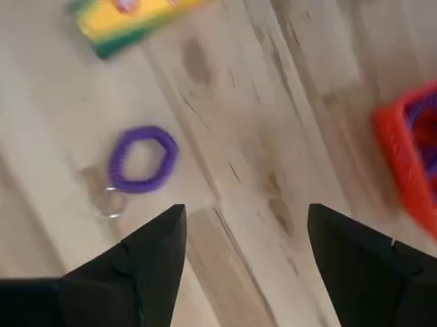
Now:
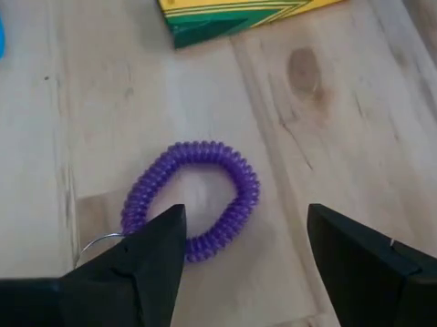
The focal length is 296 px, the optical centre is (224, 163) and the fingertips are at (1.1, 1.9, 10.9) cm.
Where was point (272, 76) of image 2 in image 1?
[173, 68]
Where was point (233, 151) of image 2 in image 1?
[160, 130]
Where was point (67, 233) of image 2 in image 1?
[81, 188]
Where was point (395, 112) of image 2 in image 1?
[256, 78]
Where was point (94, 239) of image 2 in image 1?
[96, 189]
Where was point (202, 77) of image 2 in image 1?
[128, 78]
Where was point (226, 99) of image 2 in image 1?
[147, 92]
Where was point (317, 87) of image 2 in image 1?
[204, 70]
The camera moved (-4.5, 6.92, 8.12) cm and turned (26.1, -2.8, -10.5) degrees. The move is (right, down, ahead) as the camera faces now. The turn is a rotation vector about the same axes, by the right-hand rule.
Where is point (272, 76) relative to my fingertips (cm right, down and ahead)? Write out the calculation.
Match in image 1: (173, 68)
Lens distortion: small
With the camera's turn undone = (173, 68) rotated by (-26.1, 2.8, 10.5) degrees = (195, 200)
Parallax in y = 200 - 76 = 124 px
Pixels from centre = 200 - 163 = 37 px
Depth = (focal length × move down - pixels from centre × move ahead) / parallax = (296 × 6.92 - 37 × 8.12) / 124 = (2048.32 - 300.44) / 124 = 1747.88 / 124 = 14.1 cm
Right of the camera = (x - centre x) × depth / focal length = (272 - 224) × 14.1 / 296 = 2.3 cm
Down from the camera = (y - centre y) × depth / focal length = (76 - 163) × 14.1 / 296 = -4.1 cm
Offset = (right, down, depth) - fingertips = (2.3, -4.1, 14.1) - (1.1, 1.9, 10.9) = (1.2, -6.0, 3.2) cm
Would the fingertips close on that exact spot? no
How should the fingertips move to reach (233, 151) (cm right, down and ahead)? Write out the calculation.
Match in image 1: (160, 130)
Lens distortion: small
With the camera's turn undone = (160, 130) rotated by (-26.1, 2.8, 10.5) degrees = (167, 257)
Parallax in y = 257 - 151 = 106 px
Pixels from centre = 257 - 163 = 94 px
Depth = (focal length × move down - pixels from centre × move ahead) / parallax = (296 × 6.92 - 94 × 8.12) / 106 = (2048.32 - 763.28) / 106 = 1285.04 / 106 = 12.1 cm
Right of the camera = (x - centre x) × depth / focal length = (233 - 224) × 12.1 / 296 = 0.4 cm
Down from the camera = (y - centre y) × depth / focal length = (151 - 163) × 12.1 / 296 = -0.5 cm
Offset = (right, down, depth) - fingertips = (0.4, -0.5, 12.1) - (1.1, 1.9, 10.9) = (-0.7, -2.4, 1.2) cm
Would the fingertips close on that exact spot? no
